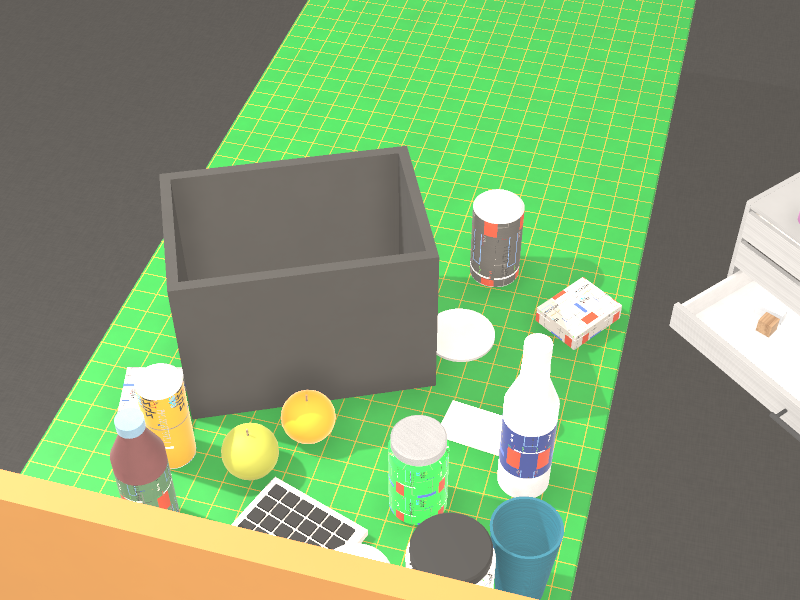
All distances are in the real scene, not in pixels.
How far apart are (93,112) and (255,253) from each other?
6.444ft

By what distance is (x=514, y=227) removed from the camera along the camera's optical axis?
1577 millimetres

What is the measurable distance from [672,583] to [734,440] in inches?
15.19

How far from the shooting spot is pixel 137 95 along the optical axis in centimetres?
342.7

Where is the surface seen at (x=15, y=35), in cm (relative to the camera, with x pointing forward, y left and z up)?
(363.3, 112.8, 77.6)

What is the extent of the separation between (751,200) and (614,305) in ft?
3.33

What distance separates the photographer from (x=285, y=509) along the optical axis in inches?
54.49

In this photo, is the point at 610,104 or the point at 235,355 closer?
the point at 235,355

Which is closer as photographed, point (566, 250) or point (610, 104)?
point (566, 250)

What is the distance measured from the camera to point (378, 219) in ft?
5.16

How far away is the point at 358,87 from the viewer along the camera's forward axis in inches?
77.30

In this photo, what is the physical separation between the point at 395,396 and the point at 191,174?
14.35 inches

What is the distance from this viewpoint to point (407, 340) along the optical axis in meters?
1.46

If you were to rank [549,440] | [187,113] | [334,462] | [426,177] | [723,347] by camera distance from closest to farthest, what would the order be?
[549,440], [334,462], [426,177], [723,347], [187,113]

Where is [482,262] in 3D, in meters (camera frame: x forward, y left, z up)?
(1.621, -0.108, 0.049)

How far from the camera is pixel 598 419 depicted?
1.49 m

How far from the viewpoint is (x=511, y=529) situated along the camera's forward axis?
130.5cm
